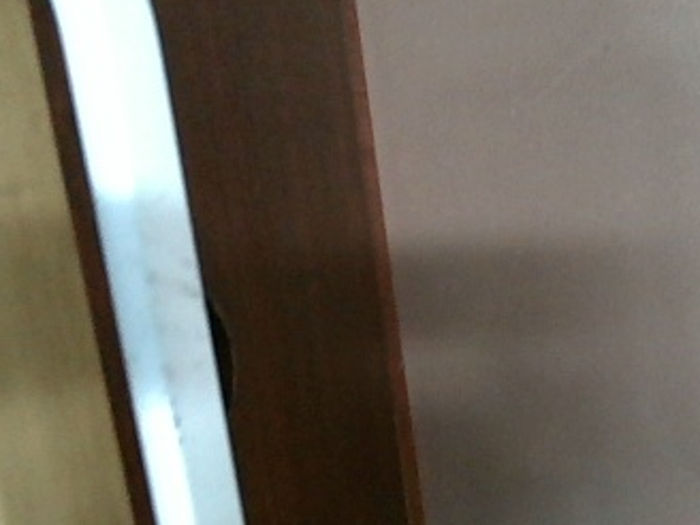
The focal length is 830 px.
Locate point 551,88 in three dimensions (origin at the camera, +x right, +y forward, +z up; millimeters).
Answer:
(60, 244, 51)

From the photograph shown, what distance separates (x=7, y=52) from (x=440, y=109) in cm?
14.8

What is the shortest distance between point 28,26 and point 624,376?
0.609 feet

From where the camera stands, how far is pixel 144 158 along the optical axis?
12.2 centimetres

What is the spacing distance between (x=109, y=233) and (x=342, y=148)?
135 millimetres

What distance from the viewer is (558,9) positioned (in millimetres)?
240

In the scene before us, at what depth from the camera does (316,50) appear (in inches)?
9.45

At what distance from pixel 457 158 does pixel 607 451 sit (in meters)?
0.104

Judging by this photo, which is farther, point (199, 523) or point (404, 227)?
point (404, 227)

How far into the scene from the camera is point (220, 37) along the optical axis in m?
0.198

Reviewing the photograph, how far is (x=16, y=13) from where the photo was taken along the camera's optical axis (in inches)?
5.54

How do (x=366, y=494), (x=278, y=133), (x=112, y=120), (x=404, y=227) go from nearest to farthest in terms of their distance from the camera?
(x=112, y=120) < (x=278, y=133) < (x=366, y=494) < (x=404, y=227)

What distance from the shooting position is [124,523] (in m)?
0.150

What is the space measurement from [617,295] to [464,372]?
2.26 inches

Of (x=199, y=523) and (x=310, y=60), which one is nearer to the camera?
(x=199, y=523)

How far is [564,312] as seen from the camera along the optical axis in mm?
252

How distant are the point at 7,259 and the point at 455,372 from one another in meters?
0.167

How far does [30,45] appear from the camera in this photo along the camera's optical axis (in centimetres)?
14.2

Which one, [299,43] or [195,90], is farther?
[299,43]

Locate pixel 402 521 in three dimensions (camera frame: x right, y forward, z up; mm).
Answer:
(17, 268, -86)

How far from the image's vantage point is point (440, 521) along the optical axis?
284 mm

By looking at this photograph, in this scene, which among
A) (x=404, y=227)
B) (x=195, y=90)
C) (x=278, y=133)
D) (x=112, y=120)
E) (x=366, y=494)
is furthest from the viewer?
(x=404, y=227)

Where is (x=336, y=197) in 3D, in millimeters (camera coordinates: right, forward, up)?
(-3, 244, 19)
